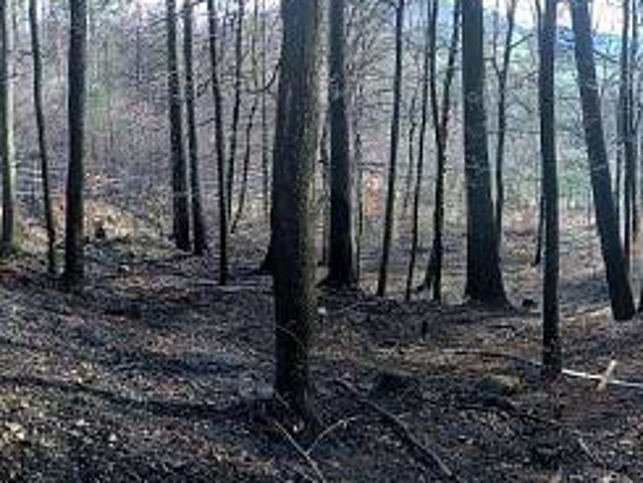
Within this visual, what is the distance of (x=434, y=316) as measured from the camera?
16933mm

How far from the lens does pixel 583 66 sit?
649 inches

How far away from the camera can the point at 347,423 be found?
28.0 ft

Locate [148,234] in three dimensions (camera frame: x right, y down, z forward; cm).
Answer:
(-484, -18, 3249)

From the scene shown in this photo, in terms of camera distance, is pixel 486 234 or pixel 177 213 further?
pixel 177 213

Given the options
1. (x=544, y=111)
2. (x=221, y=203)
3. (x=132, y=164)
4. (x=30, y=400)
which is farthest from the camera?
(x=132, y=164)

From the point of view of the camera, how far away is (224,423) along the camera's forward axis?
8.02 metres

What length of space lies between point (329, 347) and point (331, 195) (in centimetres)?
562

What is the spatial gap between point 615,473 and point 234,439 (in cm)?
301

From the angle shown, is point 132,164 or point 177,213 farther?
point 132,164

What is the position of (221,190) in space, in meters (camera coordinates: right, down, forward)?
(-1.57, -0.80, 18.33)

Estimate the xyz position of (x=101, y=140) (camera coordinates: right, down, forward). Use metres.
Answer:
(-8.34, -3.82, 43.89)

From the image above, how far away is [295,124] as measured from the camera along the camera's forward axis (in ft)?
24.7

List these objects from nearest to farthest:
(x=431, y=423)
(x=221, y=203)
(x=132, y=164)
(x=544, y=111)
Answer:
(x=431, y=423) < (x=544, y=111) < (x=221, y=203) < (x=132, y=164)

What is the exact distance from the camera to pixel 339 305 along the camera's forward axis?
1680 centimetres

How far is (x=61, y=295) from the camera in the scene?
13.5 metres

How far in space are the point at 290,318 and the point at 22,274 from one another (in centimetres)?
810

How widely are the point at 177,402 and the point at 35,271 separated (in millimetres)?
8682

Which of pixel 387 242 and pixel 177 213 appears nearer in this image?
pixel 387 242

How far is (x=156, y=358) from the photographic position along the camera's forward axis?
10.3 metres

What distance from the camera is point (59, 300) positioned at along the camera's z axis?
12890mm

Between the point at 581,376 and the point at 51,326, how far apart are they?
5379mm

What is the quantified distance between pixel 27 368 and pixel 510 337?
318 inches
